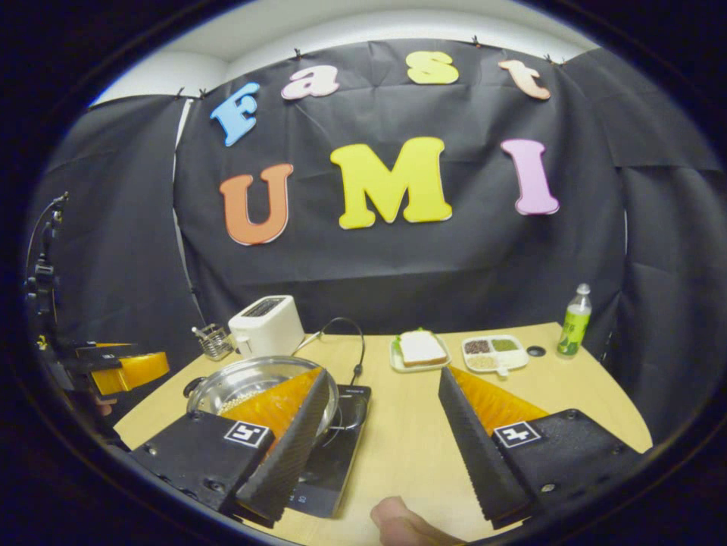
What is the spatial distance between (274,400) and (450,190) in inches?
30.63

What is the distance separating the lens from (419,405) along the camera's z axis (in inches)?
16.25

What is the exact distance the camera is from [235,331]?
20.95 inches

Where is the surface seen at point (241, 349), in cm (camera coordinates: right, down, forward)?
(-32.2, 22.2, 54.8)

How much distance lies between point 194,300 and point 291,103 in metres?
0.95

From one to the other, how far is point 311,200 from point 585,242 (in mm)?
1007

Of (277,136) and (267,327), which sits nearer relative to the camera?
(267,327)

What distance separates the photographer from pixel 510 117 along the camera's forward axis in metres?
0.59

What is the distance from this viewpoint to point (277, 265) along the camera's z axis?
2.696ft

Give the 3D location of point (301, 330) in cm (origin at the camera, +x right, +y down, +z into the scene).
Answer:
(-20.2, 20.8, 75.2)

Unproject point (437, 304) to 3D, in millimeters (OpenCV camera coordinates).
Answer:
(247, 120, 782)

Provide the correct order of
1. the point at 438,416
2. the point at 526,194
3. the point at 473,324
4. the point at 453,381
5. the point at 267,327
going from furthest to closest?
1. the point at 473,324
2. the point at 526,194
3. the point at 267,327
4. the point at 438,416
5. the point at 453,381

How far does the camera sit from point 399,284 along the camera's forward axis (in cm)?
78.6

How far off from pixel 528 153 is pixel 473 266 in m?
0.51

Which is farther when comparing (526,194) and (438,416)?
(526,194)

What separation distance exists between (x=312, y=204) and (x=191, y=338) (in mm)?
785

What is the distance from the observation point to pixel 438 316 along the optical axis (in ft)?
2.60

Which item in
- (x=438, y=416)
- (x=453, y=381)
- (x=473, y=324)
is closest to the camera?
(x=453, y=381)

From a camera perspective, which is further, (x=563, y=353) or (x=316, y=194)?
(x=316, y=194)

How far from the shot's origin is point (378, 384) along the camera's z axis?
0.50 m

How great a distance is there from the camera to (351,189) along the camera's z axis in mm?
753

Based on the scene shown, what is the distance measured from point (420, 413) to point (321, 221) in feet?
2.25

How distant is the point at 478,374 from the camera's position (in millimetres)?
466
